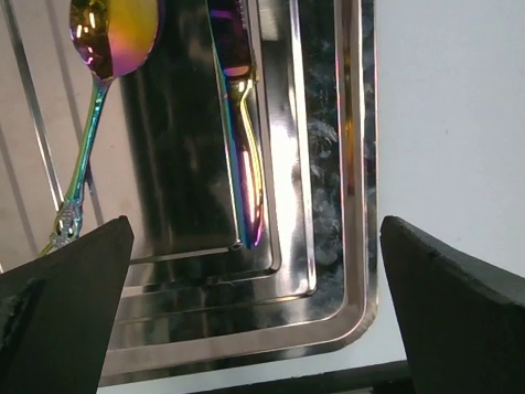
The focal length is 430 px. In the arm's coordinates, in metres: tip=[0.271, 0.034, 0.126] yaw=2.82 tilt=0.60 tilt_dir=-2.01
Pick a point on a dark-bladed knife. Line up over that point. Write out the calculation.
Dark-bladed knife: pixel (237, 85)
Where the gripper would land: (240, 152)
Gap right in the picture ≈ -0.002 m
Gap up in the picture ≈ 0.040 m
Picture right, in the arm's axes = (cos(yaw), sin(yaw)) = (cos(2.82), sin(2.82)) = (-0.949, 0.316)
Picture up, in the arm's axes = (-sin(yaw), cos(yaw)) = (-0.316, -0.949)
Move = gap right × picture right + gap up × picture up = -0.002 × (-0.949, 0.316) + 0.040 × (-0.316, -0.949) = (-0.011, -0.039) m
Target = tip + move = (0.271, 0.034) + (-0.011, -0.039) = (0.260, -0.005) m
Distance to move = √((-0.011)² + (-0.039)²) = 0.041 m
Lined up already (within 0.02 m)? 0.041 ≥ 0.02, so no
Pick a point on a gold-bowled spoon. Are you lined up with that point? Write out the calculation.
Gold-bowled spoon: pixel (93, 118)
Where the gripper would land: (240, 152)
Gap right in the picture ≈ -0.084 m
Gap up in the picture ≈ 0.022 m
Picture right, in the arm's axes = (cos(yaw), sin(yaw)) = (cos(2.82), sin(2.82)) = (-0.949, 0.316)
Picture up, in the arm's axes = (-sin(yaw), cos(yaw)) = (-0.316, -0.949)
Move = gap right × picture right + gap up × picture up = -0.084 × (-0.949, 0.316) + 0.022 × (-0.316, -0.949) = (0.073, -0.047) m
Target = tip + move = (0.271, 0.034) + (0.073, -0.047) = (0.344, -0.013) m
Distance to move = √(0.073² + (-0.047)²) = 0.087 m
Lined up (within 0.02 m)? 0.087 ≥ 0.02, so no
